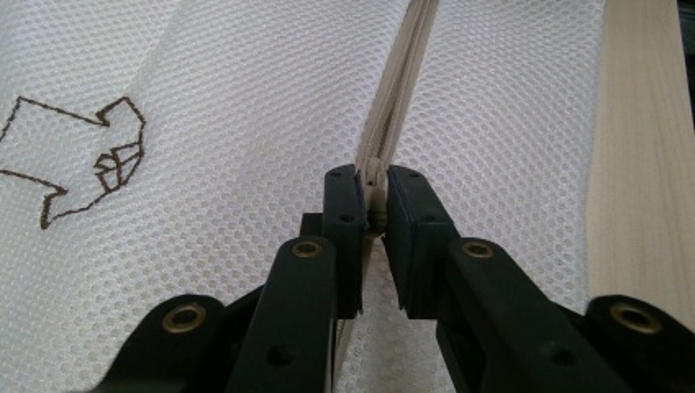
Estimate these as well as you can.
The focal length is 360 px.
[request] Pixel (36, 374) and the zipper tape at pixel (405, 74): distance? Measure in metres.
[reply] 0.173
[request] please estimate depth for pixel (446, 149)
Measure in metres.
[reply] 0.143
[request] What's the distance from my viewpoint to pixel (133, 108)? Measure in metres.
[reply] 0.151
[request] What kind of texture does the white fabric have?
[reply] It has a mesh texture with many small holes.
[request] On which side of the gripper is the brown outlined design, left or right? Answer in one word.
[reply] Left
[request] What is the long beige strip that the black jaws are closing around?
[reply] It is a zipper.
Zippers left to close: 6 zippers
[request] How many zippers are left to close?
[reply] There are 6 zippers left to close.
